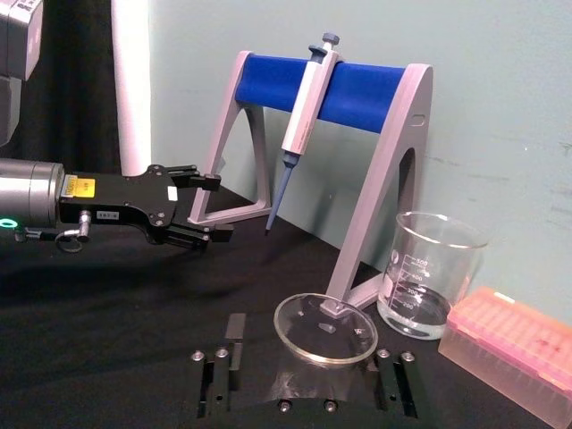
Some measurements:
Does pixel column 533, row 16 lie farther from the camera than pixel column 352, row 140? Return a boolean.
False
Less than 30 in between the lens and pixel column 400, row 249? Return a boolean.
True
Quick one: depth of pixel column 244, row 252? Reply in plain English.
The z-distance from the camera to pixel column 244, row 252 is 19.9 in.
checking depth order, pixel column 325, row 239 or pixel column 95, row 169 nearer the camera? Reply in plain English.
Of pixel column 325, row 239 and pixel column 95, row 169, the lower depth value goes to pixel column 325, row 239.
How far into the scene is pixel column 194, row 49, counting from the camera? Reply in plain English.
Pixel column 194, row 49 lies at roughly 30.3 in from the camera.
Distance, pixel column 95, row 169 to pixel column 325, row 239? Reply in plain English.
The 3D distance between pixel column 95, row 169 and pixel column 325, row 239 comes to 27.7 in.
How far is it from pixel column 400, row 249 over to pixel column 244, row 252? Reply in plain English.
Going straight from pixel column 400, row 249 to pixel column 244, row 252 covers 8.9 in.
